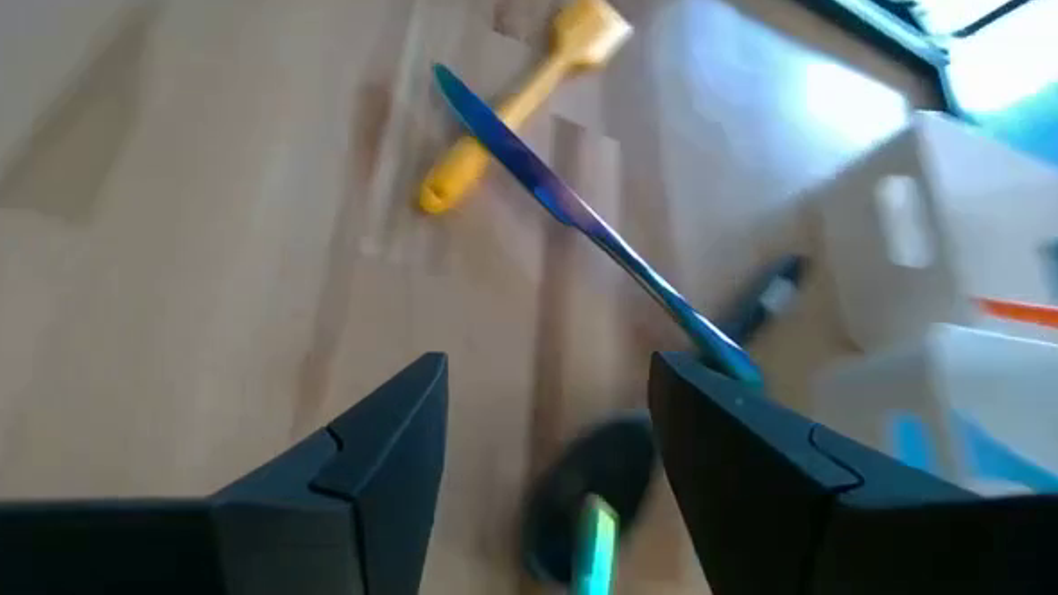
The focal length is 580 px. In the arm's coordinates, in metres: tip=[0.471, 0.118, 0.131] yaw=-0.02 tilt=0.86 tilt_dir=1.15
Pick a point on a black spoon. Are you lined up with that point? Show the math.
Black spoon: at (590, 477)
Where the gripper would land if it went straight down: (384, 449)
Offset right in the picture ≈ 0.084 m
Offset up in the picture ≈ -0.008 m
Picture right, in the arm's axes = (cos(yaw), sin(yaw)) = (cos(-0.02), sin(-0.02)) = (1.000, -0.020)
Picture up, in the arm's axes = (-sin(yaw), cos(yaw)) = (0.020, 1.000)
Move = offset right × picture right + offset up × picture up = 0.084 × (1.000, -0.020) + (-0.008) × (0.020, 1.000) = (0.084, -0.010) m
Target = tip + move = (0.471, 0.118) + (0.084, -0.010) = (0.555, 0.108) m
Length of the move = √(0.084² + (-0.010)²) = 0.085 m
Lined up (within 0.02 m)? 0.085 ≥ 0.02, so no
